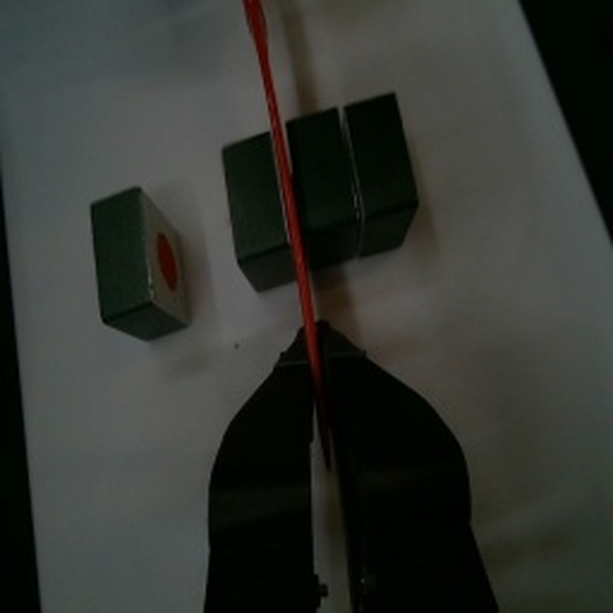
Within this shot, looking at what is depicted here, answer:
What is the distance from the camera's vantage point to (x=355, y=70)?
6.47 inches

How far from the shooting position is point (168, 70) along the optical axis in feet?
0.559

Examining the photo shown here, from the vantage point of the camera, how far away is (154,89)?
0.170 metres

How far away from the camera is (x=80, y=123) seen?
0.558 feet

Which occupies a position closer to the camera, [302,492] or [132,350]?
[302,492]

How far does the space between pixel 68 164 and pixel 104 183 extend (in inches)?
0.75

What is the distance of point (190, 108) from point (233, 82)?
2.1cm

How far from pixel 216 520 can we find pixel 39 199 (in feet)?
0.515

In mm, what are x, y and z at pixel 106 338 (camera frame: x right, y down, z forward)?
(-86, 9, 159)

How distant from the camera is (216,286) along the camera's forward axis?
15.9cm

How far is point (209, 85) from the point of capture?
6.64 inches

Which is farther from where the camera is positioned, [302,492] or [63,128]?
[63,128]

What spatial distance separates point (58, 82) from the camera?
0.173 meters

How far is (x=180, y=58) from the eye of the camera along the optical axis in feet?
0.560

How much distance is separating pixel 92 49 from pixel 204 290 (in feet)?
0.341

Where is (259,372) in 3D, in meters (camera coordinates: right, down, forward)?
(-0.020, 0.019, 0.153)
